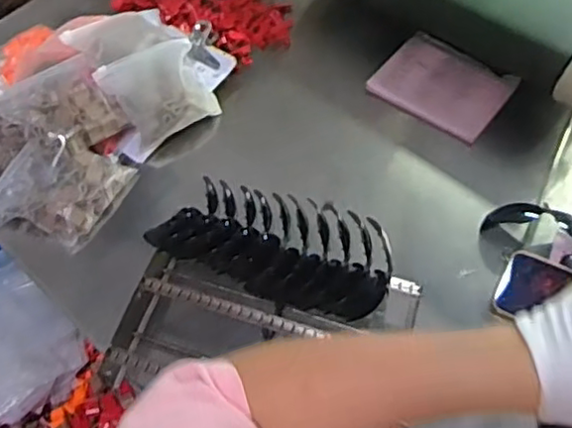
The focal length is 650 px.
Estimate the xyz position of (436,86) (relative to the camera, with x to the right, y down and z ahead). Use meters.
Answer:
(0.219, -0.185, 0.945)

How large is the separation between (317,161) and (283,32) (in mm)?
269

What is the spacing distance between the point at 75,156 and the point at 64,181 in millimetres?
37

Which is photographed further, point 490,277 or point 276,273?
point 490,277

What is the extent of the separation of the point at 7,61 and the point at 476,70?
707 mm

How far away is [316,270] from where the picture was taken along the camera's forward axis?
0.705 metres

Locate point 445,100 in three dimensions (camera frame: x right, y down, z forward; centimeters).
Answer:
(22.7, -16.2, 92.8)

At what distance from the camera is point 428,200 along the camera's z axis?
834mm

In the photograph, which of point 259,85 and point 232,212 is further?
point 259,85

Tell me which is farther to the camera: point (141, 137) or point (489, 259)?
point (141, 137)

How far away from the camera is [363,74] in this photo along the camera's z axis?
3.169 feet

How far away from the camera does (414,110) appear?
925mm

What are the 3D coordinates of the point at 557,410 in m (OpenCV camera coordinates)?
(0.155, 0.112, 0.380)

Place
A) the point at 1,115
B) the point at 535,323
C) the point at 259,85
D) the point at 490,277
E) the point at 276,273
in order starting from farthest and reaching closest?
the point at 259,85 → the point at 1,115 → the point at 490,277 → the point at 276,273 → the point at 535,323

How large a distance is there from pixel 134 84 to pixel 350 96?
309 millimetres

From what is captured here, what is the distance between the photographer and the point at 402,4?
0.995 meters

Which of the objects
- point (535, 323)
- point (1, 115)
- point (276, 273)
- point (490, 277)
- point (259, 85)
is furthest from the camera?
point (259, 85)

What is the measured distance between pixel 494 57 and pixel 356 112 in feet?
0.708

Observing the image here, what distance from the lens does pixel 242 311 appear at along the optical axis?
0.701m

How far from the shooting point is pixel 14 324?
3.032 feet

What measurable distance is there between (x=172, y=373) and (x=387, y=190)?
0.458 meters

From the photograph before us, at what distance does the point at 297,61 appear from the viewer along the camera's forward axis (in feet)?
3.247

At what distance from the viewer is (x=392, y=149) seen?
879 millimetres
